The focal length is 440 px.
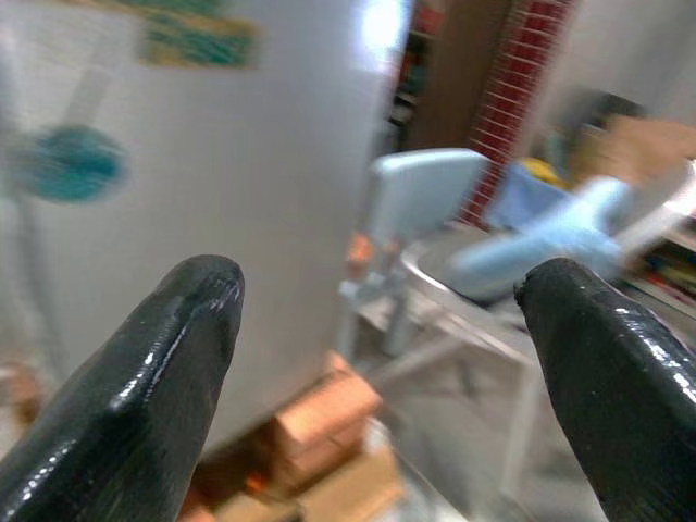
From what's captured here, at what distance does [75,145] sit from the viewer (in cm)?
36.5

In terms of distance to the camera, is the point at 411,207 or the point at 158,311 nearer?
the point at 158,311

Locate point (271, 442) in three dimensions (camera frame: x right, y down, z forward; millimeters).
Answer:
(-152, 365, 857)

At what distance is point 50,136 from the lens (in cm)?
35.1

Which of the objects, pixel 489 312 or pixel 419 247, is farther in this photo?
pixel 419 247

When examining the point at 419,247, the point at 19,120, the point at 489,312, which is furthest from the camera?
the point at 419,247

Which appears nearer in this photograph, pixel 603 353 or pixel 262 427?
pixel 603 353

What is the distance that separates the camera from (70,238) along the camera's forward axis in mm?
399

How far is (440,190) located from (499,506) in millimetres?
697

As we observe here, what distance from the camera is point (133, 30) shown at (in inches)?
13.95

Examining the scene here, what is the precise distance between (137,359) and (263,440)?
2.970ft

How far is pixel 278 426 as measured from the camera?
821 millimetres

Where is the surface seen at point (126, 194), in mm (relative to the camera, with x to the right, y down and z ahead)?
(-211, -59, 416)

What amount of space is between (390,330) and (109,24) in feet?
3.335

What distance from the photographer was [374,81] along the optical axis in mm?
597

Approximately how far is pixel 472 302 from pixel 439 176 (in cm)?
27.8

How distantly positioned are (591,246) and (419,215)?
1.191ft

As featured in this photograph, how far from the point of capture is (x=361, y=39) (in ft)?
1.784

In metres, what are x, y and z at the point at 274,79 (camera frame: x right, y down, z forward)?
(-0.080, -0.190, 0.474)

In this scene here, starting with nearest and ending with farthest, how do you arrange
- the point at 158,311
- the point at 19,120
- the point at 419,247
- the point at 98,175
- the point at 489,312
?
the point at 158,311, the point at 19,120, the point at 98,175, the point at 489,312, the point at 419,247

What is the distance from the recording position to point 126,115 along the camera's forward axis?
1.254 feet

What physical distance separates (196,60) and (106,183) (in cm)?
13.9

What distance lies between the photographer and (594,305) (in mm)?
78
